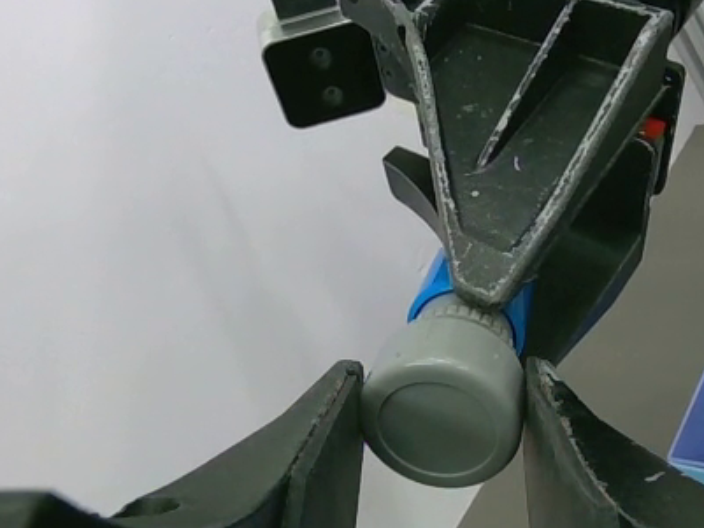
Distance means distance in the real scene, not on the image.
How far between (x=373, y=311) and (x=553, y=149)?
1.265 feet

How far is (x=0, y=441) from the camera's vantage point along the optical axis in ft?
1.35

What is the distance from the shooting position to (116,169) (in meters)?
0.45

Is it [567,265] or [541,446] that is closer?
[541,446]

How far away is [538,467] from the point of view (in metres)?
0.11

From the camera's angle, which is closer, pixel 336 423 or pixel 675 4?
pixel 336 423

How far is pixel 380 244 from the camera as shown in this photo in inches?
21.38

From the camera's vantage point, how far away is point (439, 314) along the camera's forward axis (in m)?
0.14

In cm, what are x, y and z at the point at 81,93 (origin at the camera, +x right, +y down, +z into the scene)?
(-16.1, -10.2, 43.8)

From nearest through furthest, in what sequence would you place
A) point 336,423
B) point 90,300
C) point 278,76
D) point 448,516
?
point 336,423
point 278,76
point 90,300
point 448,516

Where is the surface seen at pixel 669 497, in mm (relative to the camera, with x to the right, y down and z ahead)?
(36, 26, 72)

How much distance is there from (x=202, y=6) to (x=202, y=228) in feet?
0.49

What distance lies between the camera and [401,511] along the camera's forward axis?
548mm

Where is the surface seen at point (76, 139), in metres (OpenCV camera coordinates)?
(-0.164, -0.074, 0.436)

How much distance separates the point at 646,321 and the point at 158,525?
59.5 centimetres

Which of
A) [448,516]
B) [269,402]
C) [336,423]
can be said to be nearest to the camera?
[336,423]

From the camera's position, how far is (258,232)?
493 millimetres

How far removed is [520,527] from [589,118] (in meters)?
0.45

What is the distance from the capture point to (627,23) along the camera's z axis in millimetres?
159

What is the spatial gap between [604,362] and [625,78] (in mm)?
486

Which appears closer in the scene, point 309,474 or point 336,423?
point 309,474

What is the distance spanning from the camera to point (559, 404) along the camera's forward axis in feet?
0.36
